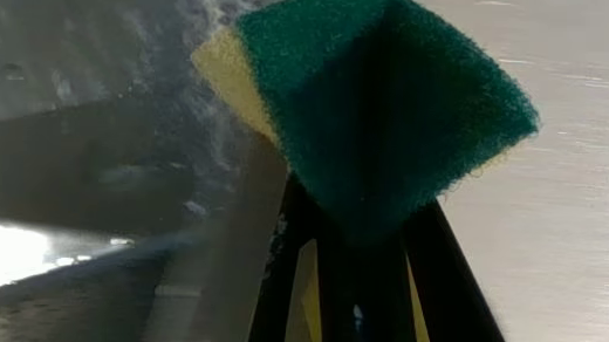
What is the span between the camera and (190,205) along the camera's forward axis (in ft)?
1.741

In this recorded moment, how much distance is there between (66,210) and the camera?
49.1cm

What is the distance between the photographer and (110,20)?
0.477m

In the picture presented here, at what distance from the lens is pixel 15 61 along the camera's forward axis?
458 mm

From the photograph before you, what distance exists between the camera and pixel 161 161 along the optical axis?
1.688 feet

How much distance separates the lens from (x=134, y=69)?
0.491m

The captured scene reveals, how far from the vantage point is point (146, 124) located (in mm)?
505

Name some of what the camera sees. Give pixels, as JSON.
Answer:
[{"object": "sponge", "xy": [374, 96]}]
